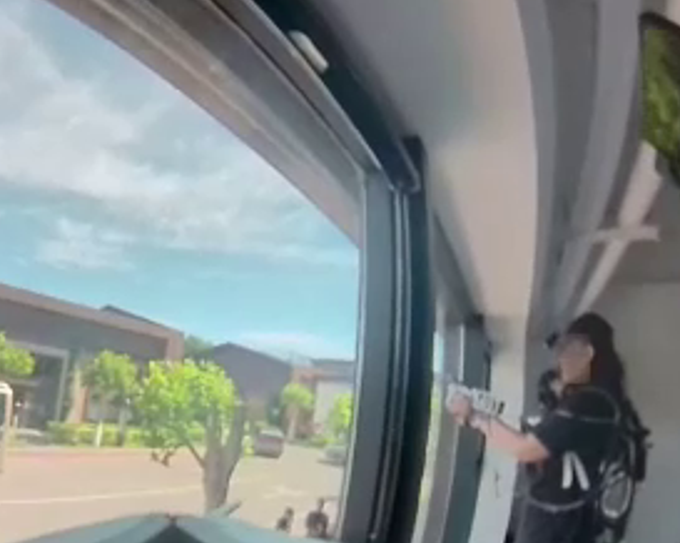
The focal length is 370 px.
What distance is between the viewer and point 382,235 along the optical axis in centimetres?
77.1

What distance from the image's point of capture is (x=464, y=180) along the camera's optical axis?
1.033 m

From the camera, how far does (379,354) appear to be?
0.696 m

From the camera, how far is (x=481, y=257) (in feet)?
4.809

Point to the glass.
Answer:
[83, 337]

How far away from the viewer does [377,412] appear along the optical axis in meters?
0.664

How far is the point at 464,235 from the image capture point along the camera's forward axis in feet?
4.310

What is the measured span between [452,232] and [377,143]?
68.4 cm

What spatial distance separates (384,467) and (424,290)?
1.050 feet

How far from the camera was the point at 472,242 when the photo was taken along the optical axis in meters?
1.359

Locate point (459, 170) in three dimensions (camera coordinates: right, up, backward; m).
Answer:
(0.295, 0.242, -0.994)

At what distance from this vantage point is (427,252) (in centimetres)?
77.3

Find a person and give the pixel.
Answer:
[586,486]

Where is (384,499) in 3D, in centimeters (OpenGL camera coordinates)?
(10.3, -38.0, -61.8)
